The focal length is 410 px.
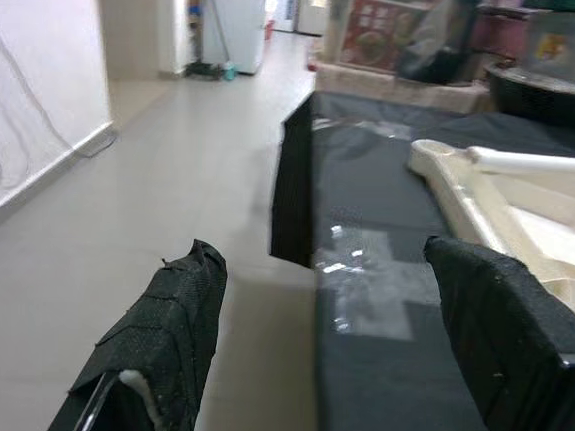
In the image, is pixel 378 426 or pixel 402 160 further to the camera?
pixel 402 160

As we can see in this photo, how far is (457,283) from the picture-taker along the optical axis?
0.297 feet

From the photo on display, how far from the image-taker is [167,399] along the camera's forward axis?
0.067 metres

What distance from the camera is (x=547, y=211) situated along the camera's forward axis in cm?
48.4

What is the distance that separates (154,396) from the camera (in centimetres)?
6.3

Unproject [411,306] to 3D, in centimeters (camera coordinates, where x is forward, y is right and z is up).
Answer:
(32.2, 9.9, -7.3)

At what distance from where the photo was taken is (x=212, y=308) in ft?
0.306

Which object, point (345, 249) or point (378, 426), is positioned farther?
point (345, 249)

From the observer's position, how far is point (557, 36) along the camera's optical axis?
0.894 meters

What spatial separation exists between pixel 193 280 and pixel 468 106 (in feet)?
4.190

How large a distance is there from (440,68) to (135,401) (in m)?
1.273

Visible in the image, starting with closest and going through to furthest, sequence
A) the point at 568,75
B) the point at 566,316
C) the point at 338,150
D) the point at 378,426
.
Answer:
the point at 566,316
the point at 378,426
the point at 338,150
the point at 568,75

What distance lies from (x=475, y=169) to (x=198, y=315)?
0.500 meters

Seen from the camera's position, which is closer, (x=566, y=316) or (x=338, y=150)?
(x=566, y=316)

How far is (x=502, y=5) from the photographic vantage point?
112.2cm

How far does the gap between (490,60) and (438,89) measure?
17.0cm

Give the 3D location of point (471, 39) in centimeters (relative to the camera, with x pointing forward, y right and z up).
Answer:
(114.6, 52.3, 50.0)

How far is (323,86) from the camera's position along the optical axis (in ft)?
3.876

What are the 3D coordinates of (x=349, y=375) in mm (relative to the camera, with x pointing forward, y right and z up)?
(256, 39, -102)

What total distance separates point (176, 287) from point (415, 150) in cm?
53.3

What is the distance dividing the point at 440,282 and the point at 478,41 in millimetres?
1282

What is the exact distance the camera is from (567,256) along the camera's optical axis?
416 millimetres

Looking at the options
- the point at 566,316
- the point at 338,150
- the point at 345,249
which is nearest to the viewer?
the point at 566,316
